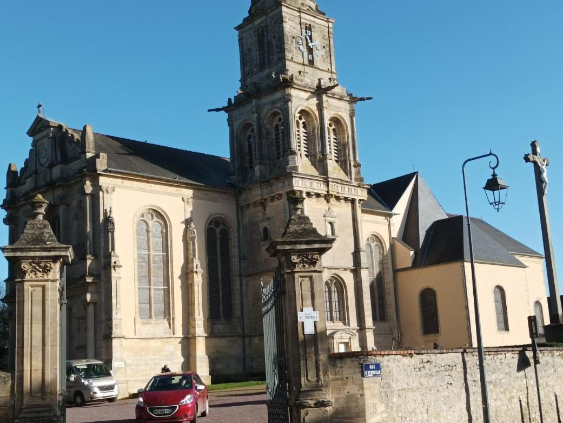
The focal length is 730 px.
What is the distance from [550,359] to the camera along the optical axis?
1896cm

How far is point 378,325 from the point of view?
45.7 metres

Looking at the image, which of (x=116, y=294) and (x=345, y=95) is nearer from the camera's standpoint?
(x=116, y=294)

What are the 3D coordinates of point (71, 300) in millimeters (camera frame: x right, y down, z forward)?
(-10268, 4331, 35952)

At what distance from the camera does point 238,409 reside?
2338cm

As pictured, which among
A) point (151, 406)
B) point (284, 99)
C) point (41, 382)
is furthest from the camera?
point (284, 99)

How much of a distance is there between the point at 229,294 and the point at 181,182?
6607 millimetres

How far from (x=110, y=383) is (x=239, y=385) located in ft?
23.5

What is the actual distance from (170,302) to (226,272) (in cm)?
429

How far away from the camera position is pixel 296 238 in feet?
43.9

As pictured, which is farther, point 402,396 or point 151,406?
point 151,406

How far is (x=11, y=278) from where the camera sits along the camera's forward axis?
3995 cm

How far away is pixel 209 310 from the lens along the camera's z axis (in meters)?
38.7

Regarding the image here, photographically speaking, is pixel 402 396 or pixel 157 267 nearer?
pixel 402 396

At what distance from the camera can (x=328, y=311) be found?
39889mm

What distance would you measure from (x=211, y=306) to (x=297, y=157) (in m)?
9.32

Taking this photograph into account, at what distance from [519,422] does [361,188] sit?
26.5 m

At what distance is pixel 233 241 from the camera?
134 ft

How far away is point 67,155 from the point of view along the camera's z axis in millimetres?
38695

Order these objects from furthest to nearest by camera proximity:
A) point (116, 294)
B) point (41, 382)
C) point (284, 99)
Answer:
1. point (284, 99)
2. point (116, 294)
3. point (41, 382)

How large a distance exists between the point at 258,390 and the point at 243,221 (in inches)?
522

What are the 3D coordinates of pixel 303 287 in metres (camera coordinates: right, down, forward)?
(0.39, 1.38, 13.36)

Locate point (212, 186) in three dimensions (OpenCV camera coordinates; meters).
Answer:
(-3.81, -1.40, 40.48)
